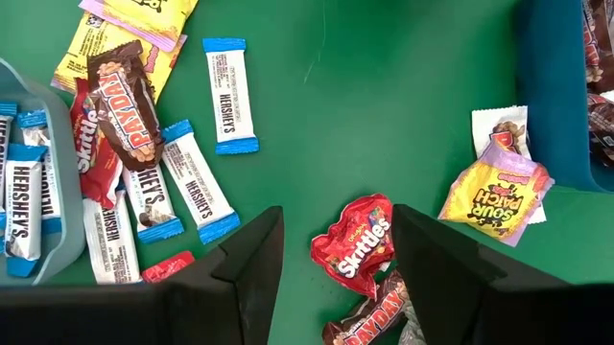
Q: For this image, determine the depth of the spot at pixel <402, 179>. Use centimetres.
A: approx. 26.8 centimetres
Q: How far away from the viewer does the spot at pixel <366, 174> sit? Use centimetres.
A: approx. 26.5 centimetres
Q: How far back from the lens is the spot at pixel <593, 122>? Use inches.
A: approx. 10.1 inches
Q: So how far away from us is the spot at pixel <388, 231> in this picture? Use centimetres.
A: approx. 24.9 centimetres
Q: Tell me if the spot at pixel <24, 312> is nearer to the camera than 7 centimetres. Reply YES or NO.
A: YES
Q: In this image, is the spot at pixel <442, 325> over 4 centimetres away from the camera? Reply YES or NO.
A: YES
